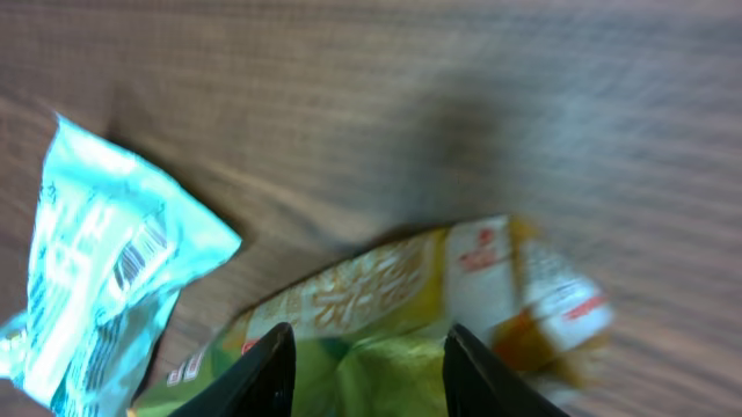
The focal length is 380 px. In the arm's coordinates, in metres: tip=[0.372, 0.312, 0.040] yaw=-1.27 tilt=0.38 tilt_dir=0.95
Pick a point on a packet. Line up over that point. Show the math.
Packet: at (130, 239)
Going straight down, the gripper lands at: (393, 293)
Gap right in the image ≈ -0.095 m
Gap up in the image ≈ 0.017 m
Image right, in the arm's axes = (cos(yaw), sin(yaw)) = (cos(-1.27), sin(-1.27)) = (0.296, -0.955)
Image up, in the arm's axes = (-sin(yaw), cos(yaw)) = (0.955, 0.296)
Move = gap right × image right + gap up × image up = -0.095 × (0.296, -0.955) + 0.017 × (0.955, 0.296) = (-0.012, 0.096) m
New position = tip + move = (0.372, 0.312) + (-0.012, 0.096) = (0.360, 0.408) m
Length of the move = √((-0.012)² + 0.096²) = 0.097 m
Lined up before moving (within 0.02 m)? 0.097 ≥ 0.02, so no
